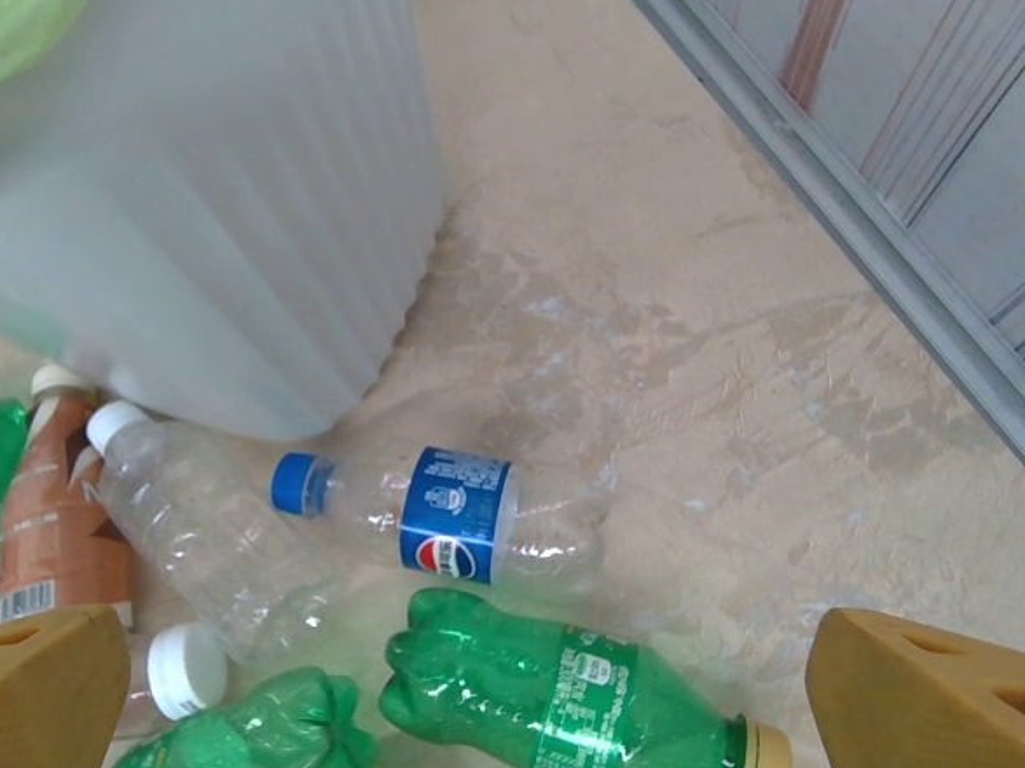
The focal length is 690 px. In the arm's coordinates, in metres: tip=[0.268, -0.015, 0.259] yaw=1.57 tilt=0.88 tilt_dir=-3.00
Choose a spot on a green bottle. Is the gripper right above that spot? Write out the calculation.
Green bottle: at (571, 693)
Going straight down, the gripper lands at: (555, 666)
Error right in the image ≈ 0.006 m
Error up in the image ≈ -0.010 m
Image right, in the arm's axes = (cos(yaw), sin(yaw)) = (cos(1.57), sin(1.57)) = (0.001, 1.000)
Image up, in the arm's axes = (-sin(yaw), cos(yaw)) = (-1.000, 0.001)
Move = error right × image right + error up × image up = 0.006 × (0.001, 1.000) + (-0.010) × (-1.000, 0.001) = (0.010, 0.006) m
New position = tip + move = (0.268, -0.015) + (0.010, 0.006) = (0.278, -0.009) m
Distance to move = √(0.010² + 0.006²) = 0.012 m
Lined up (within 0.02 m)? 0.012 < 0.02, so yes
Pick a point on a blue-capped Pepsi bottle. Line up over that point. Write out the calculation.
Blue-capped Pepsi bottle: at (432, 510)
Going straight down, the gripper lands at: (555, 666)
Error right in the image ≈ -0.049 m
Error up in the image ≈ 0.063 m
Image right, in the arm's axes = (cos(yaw), sin(yaw)) = (cos(1.57), sin(1.57)) = (0.001, 1.000)
Image up, in the arm's axes = (-sin(yaw), cos(yaw)) = (-1.000, 0.001)
Move = error right × image right + error up × image up = -0.049 × (0.001, 1.000) + 0.063 × (-1.000, 0.001) = (-0.063, -0.049) m
New position = tip + move = (0.268, -0.015) + (-0.063, -0.049) = (0.205, -0.064) m
Distance to move = √((-0.063)² + (-0.049)²) = 0.080 m
Lined up already (within 0.02 m)? 0.080 ≥ 0.02, so no
